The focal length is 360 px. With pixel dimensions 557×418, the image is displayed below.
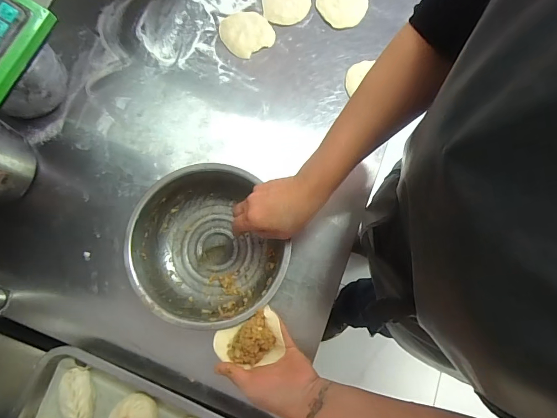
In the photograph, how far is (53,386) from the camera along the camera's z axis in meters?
0.552

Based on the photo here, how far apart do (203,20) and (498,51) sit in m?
0.609

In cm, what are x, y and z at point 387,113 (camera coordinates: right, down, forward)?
(12.1, -10.6, 40.2)

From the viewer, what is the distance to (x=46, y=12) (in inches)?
14.87

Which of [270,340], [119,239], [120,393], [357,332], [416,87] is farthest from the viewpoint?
[357,332]

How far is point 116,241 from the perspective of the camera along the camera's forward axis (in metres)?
0.606

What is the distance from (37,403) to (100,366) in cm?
11.9

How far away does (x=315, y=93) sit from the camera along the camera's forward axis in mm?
663

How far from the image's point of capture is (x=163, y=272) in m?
0.581

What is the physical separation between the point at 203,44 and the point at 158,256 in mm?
405

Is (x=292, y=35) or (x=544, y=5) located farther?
(x=292, y=35)

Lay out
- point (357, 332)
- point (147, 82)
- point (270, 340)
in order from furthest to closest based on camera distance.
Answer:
point (357, 332) → point (147, 82) → point (270, 340)

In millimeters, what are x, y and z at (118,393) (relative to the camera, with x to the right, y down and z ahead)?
(-239, 276, 541)

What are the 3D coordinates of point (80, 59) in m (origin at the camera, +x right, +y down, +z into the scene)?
(-0.374, -0.283, 0.684)

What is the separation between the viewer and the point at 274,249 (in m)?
0.583

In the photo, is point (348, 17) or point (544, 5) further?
point (348, 17)

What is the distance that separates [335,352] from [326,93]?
0.934 metres

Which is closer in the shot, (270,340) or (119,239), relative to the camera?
(270,340)

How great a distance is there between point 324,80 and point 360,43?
0.334 ft

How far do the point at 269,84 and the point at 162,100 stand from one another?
0.198 m

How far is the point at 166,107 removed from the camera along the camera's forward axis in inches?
25.91

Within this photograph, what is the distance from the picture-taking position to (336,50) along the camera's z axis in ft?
2.234

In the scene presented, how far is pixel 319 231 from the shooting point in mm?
594
